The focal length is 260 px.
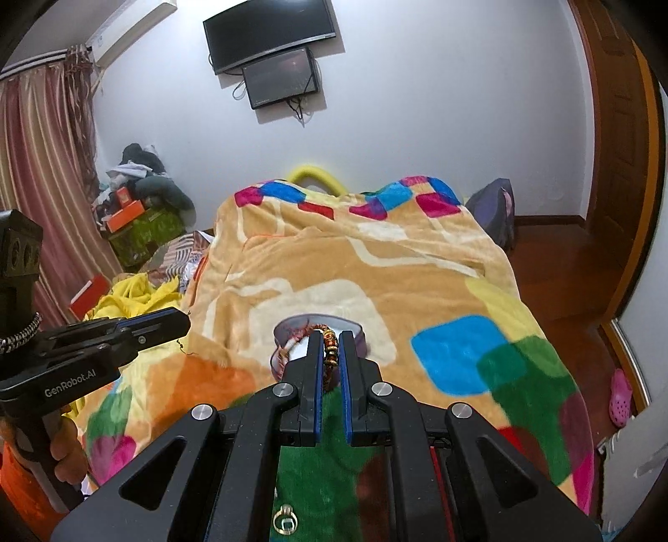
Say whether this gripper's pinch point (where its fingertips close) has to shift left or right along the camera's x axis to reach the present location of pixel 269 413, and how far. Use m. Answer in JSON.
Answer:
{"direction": "left", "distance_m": 0.018}

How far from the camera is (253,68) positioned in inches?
40.36

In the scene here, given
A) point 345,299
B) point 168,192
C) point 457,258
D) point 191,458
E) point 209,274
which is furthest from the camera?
point 168,192

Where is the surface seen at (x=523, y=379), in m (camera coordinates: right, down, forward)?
(0.189, 0.099, 0.178)

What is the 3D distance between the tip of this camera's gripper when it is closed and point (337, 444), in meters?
0.114

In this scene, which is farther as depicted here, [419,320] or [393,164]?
[393,164]

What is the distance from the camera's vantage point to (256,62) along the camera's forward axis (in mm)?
1003

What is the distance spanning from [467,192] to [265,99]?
1302mm

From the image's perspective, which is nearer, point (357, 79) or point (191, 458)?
point (191, 458)

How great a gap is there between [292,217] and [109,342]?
0.591 metres

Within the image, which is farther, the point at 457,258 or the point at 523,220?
the point at 523,220

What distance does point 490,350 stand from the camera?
0.715 feet

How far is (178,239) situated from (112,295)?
2.259 feet

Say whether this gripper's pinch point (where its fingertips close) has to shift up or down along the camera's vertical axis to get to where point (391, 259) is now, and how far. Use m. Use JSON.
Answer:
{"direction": "up", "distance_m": 0.061}

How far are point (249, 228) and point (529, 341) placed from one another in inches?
26.22

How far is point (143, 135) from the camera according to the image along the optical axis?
1345 mm

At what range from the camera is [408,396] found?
0.074 m

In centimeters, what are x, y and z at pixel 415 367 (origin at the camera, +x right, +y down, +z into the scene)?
(8.7, 8.9, 22.9)

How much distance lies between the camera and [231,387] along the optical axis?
25.1 centimetres

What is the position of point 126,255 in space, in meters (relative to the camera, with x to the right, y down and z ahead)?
(-1.423, -0.144, 1.442)

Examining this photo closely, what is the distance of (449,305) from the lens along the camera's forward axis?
282 mm

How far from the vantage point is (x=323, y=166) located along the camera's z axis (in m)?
1.422

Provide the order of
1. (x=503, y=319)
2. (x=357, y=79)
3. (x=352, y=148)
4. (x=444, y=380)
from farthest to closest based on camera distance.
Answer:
1. (x=352, y=148)
2. (x=357, y=79)
3. (x=503, y=319)
4. (x=444, y=380)

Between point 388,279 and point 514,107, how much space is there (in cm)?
155.5

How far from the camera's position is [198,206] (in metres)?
1.674

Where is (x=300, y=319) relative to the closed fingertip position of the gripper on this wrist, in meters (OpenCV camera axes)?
(-0.030, 0.015, 0.172)

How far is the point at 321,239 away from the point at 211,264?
1.189ft
